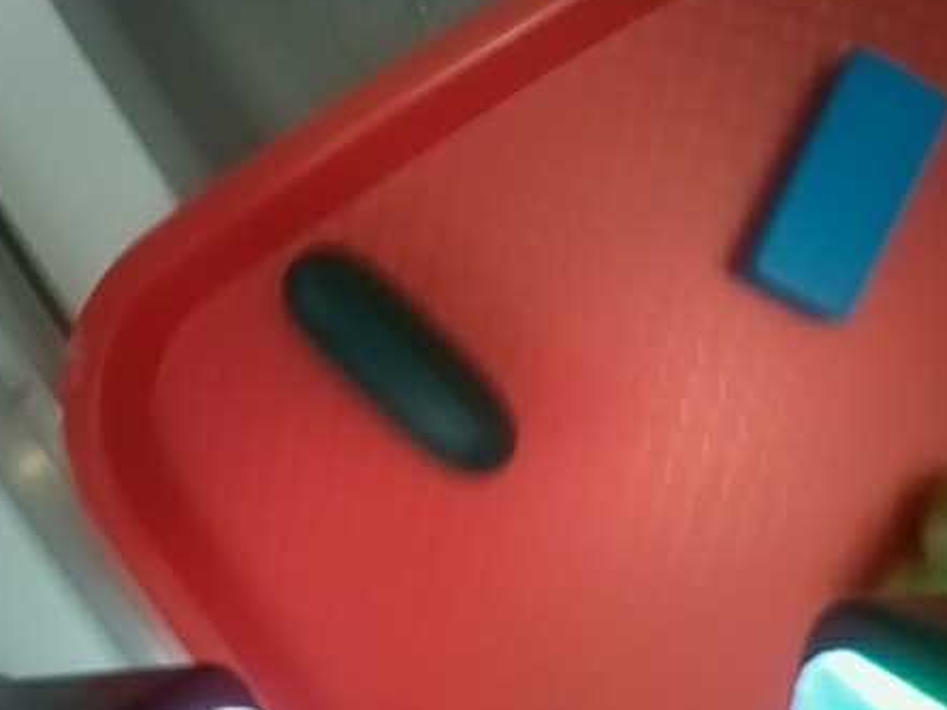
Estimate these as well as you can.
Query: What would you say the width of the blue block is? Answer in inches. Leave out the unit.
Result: 1.1
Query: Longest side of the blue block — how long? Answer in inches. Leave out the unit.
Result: 2.5
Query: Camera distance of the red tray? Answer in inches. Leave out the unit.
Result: 7.9
